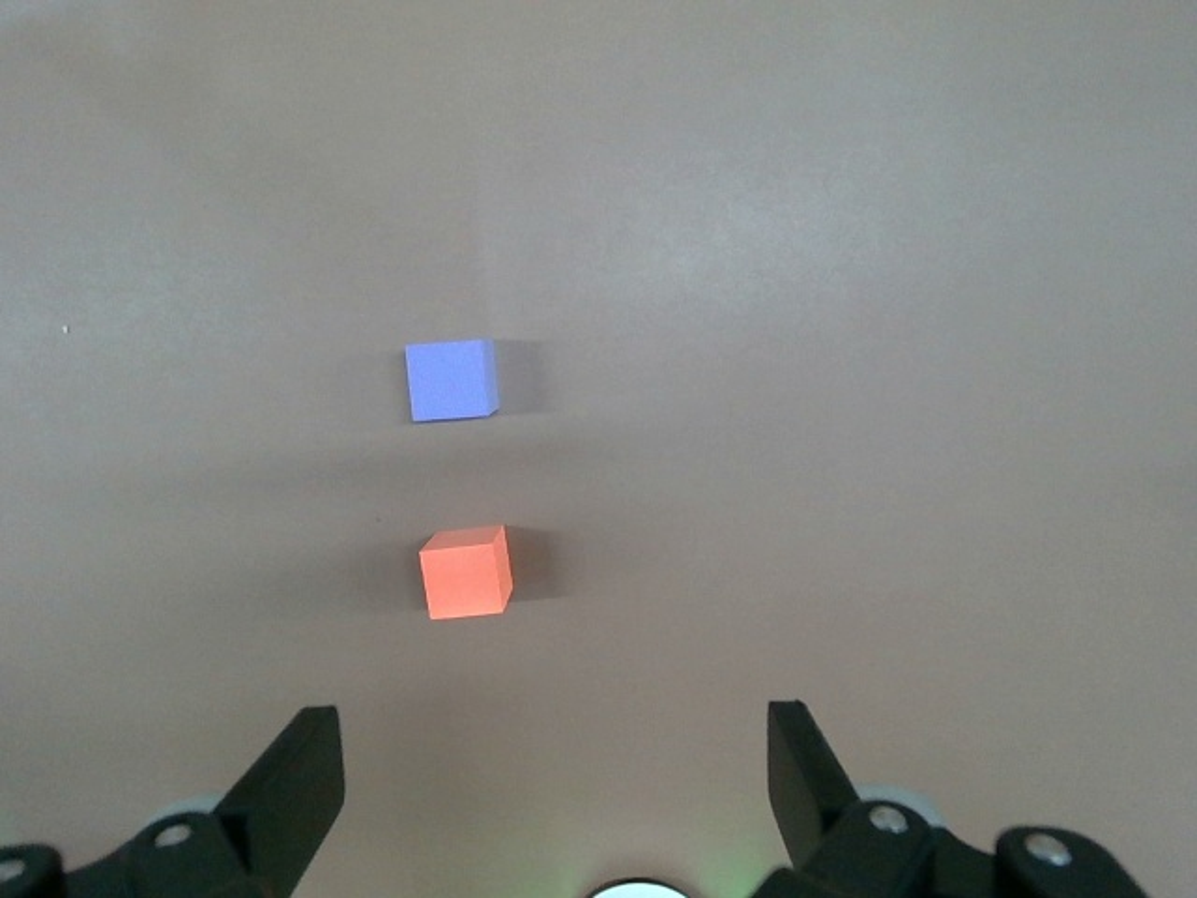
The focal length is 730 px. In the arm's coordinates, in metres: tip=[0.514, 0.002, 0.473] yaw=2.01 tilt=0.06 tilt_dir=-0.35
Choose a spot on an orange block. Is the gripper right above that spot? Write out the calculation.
Orange block: at (462, 562)
Spot straight below the gripper: (608, 435)
Error right in the image ≈ -0.118 m
Error up in the image ≈ -0.095 m
Image right, in the arm's axes = (cos(yaw), sin(yaw)) = (cos(2.01), sin(2.01)) = (-0.425, 0.905)
Image up, in the arm's axes = (-sin(yaw), cos(yaw)) = (-0.905, -0.425)
Move = error right × image right + error up × image up = -0.118 × (-0.425, 0.905) + (-0.095) × (-0.905, -0.425) = (0.136, -0.066) m
New position = tip + move = (0.514, 0.002) + (0.136, -0.066) = (0.650, -0.064) m
Length of the move = √(0.136² + (-0.066)²) = 0.151 m
Lined up (within 0.02 m)? 0.151 ≥ 0.02, so no
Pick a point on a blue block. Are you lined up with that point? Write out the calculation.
Blue block: at (451, 375)
Spot straight below the gripper: (608, 435)
Error right in the image ≈ -0.119 m
Error up in the image ≈ 0.057 m
Image right, in the arm's axes = (cos(yaw), sin(yaw)) = (cos(2.01), sin(2.01)) = (-0.425, 0.905)
Image up, in the arm's axes = (-sin(yaw), cos(yaw)) = (-0.905, -0.425)
Move = error right × image right + error up × image up = -0.119 × (-0.425, 0.905) + 0.057 × (-0.905, -0.425) = (-0.001, -0.132) m
New position = tip + move = (0.514, 0.002) + (-0.001, -0.132) = (0.513, -0.130) m
Length of the move = √((-0.001)² + (-0.132)²) = 0.132 m
Lined up (within 0.02 m)? 0.132 ≥ 0.02, so no
